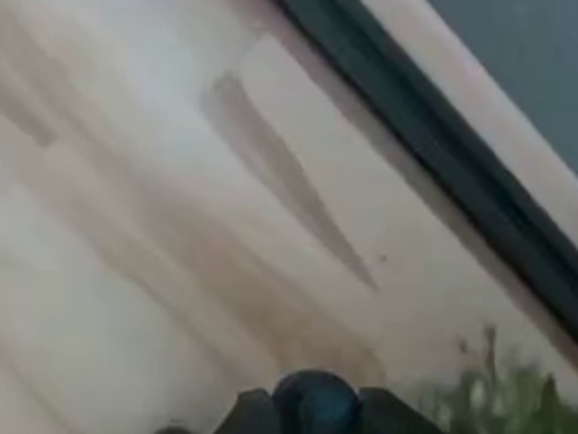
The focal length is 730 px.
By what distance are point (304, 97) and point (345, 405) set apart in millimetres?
209

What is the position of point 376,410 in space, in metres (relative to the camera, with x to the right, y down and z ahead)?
(0.012, 0.026, 0.096)

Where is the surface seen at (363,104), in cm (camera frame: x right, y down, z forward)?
(2.9, -4.4, 29.8)

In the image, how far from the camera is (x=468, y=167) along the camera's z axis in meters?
0.29

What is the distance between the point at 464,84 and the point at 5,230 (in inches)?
7.33

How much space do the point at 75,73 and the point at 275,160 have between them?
84mm

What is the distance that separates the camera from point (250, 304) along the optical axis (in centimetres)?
29.2

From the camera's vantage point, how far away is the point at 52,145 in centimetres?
28.2

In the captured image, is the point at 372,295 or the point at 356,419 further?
the point at 372,295

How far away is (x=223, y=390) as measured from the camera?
29.1 centimetres

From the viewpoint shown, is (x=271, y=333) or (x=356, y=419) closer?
(x=356, y=419)

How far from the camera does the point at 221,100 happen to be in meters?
0.29

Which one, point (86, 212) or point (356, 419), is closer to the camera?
point (356, 419)

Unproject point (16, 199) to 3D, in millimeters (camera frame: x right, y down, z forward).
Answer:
(-106, -7, 280)

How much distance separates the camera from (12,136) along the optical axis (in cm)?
28.0

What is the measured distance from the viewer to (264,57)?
0.29m

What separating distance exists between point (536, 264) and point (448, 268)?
0.113 feet

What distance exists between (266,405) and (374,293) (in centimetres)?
20.5

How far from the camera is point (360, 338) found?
298mm

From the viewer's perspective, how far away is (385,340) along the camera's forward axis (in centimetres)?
29.9
